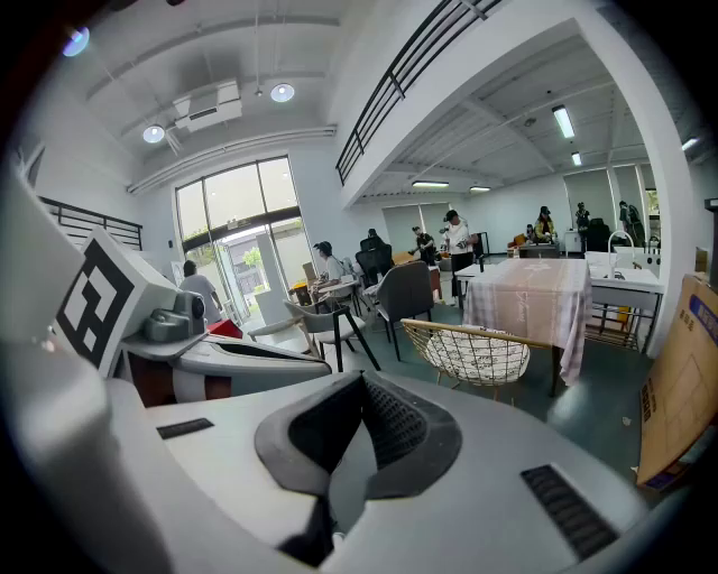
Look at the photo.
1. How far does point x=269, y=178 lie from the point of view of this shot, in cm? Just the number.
383.6
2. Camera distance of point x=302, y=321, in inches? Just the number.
43.3
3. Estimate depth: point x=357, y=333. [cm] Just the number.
119.3
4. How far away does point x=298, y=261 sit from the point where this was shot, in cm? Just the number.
448.7
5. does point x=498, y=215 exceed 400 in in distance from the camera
No.
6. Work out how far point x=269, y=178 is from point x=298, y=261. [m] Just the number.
2.498
